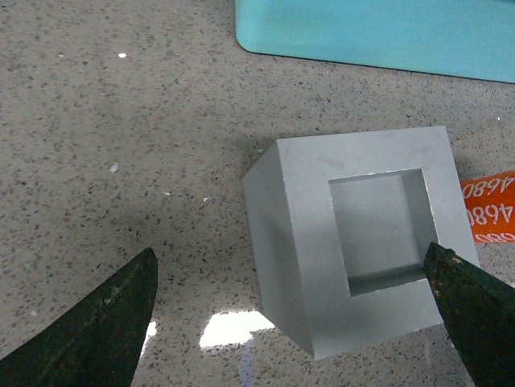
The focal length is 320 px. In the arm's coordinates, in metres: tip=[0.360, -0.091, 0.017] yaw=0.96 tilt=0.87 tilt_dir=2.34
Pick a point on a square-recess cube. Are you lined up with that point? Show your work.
Square-recess cube: at (348, 210)
Spot straight below the gripper: (231, 279)
Gap right in the picture ≈ 0.043 m
Gap up in the picture ≈ 0.029 m
Picture right, in the arm's axes = (cos(yaw), sin(yaw)) = (cos(0.96), sin(0.96)) = (0.574, 0.819)
Picture up, in the arm's axes = (-sin(yaw), cos(yaw)) = (-0.819, 0.574)
Move = gap right * picture right + gap up * picture up = 0.043 * (0.574, 0.819) + 0.029 * (-0.819, 0.574) = (0.001, 0.052) m
Goal = tip + move = (0.360, -0.091) + (0.001, 0.052) = (0.361, -0.039) m
Distance to move = sqrt(0.001^2 + 0.052^2) = 0.052 m
Lined up (within 0.02 m)? 0.052 >= 0.02, so no
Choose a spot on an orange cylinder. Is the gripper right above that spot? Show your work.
Orange cylinder: at (488, 195)
Spot straight below the gripper: (231, 279)
Gap right in the picture ≈ 0.151 m
Gap up in the picture ≈ 0.053 m
Picture right, in the arm's axes = (cos(yaw), sin(yaw)) = (cos(0.96), sin(0.96)) = (0.574, 0.819)
Picture up, in the arm's axes = (-sin(yaw), cos(yaw)) = (-0.819, 0.574)
Move = gap right * picture right + gap up * picture up = 0.151 * (0.574, 0.819) + 0.053 * (-0.819, 0.574) = (0.043, 0.154) m
Goal = tip + move = (0.360, -0.091) + (0.043, 0.154) = (0.403, 0.063) m
Distance to move = sqrt(0.043^2 + 0.154^2) = 0.160 m
Lined up (within 0.02 m)? 0.160 >= 0.02, so no
